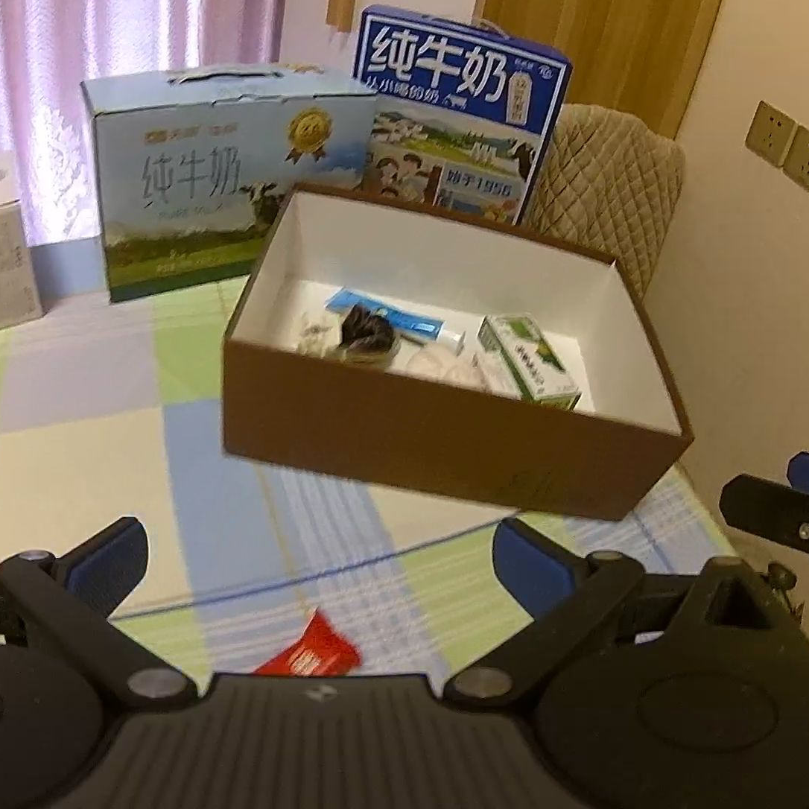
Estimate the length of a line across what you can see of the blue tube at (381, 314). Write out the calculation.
Actual span ≈ 14.1 cm
Opposite edges: (332, 297), (462, 342)
Span in pixels = sqrt((462 - 332)^2 + (342 - 297)^2) = 138 px
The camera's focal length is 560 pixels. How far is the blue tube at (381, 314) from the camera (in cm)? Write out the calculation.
Depth = focal length * actual span / span in pixels = 560 * 14.1 / 138 = 57.2 cm
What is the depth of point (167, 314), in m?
0.530
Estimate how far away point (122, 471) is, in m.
0.402
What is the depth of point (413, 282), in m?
0.572
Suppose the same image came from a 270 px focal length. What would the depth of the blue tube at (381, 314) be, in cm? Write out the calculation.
Depth = focal length * actual span / span in pixels = 270 * 14.1 / 138 = 27.6 cm
